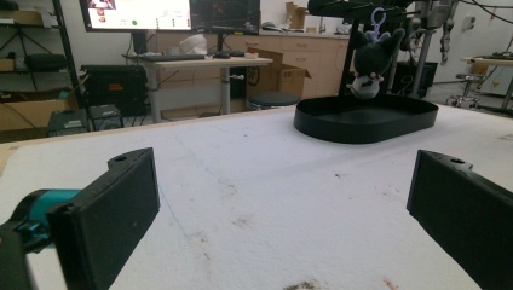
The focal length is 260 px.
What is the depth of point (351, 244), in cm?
18.8
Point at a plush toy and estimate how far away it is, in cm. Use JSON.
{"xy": [376, 50], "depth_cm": 45.8}
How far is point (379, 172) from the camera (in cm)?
29.4
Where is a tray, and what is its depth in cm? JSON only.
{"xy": [370, 125], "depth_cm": 36.3}
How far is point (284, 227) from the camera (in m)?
0.203
